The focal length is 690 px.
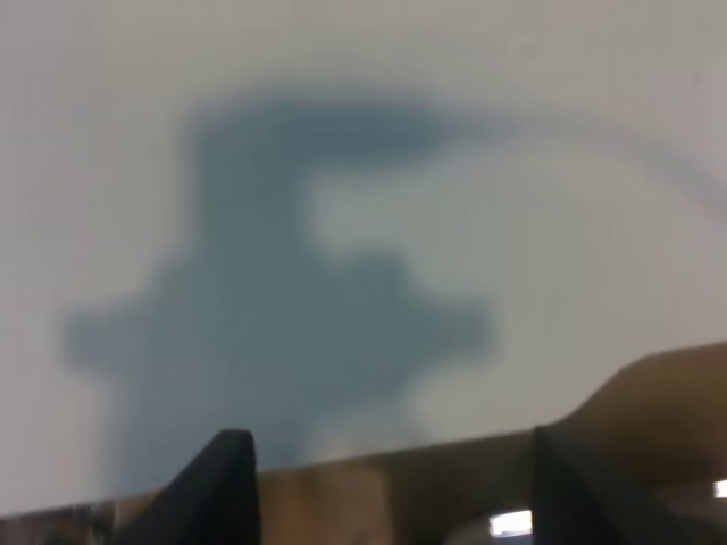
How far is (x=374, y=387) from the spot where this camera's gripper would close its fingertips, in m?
0.17

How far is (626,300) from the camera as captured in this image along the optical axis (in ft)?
0.98

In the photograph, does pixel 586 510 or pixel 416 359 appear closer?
pixel 586 510

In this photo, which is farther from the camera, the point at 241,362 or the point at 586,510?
the point at 241,362

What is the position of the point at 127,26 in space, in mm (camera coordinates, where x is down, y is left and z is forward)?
(-114, 110, 317)

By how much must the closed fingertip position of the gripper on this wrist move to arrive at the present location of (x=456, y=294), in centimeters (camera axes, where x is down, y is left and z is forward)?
(-2.2, -3.4, 17.5)

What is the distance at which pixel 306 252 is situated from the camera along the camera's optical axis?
0.30 metres

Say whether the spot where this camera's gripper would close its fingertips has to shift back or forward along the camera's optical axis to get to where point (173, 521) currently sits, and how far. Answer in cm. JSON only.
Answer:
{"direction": "back", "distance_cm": 3.4}

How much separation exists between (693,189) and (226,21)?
22.0cm

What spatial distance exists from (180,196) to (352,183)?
0.08 m

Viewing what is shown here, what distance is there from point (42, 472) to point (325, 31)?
0.23m

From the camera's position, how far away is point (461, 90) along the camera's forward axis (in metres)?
0.31

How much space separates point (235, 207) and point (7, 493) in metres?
0.15

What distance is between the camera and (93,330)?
302 mm

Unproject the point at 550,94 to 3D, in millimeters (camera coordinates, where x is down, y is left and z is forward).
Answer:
(-81, -80, 308)

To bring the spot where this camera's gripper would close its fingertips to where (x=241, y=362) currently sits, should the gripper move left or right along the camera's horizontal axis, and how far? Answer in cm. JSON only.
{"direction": "left", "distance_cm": 5.9}

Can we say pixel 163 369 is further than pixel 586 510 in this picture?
Yes

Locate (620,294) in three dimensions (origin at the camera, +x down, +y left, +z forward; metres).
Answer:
(0.008, -0.108, 0.298)

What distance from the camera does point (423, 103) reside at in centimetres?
30.9

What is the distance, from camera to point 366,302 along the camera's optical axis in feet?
0.98

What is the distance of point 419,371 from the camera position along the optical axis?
0.972 feet

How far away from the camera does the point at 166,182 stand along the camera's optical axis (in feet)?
1.01

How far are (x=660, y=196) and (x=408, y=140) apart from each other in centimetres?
11.2

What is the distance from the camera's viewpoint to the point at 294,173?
30.8cm

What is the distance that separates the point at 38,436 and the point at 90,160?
0.12 m
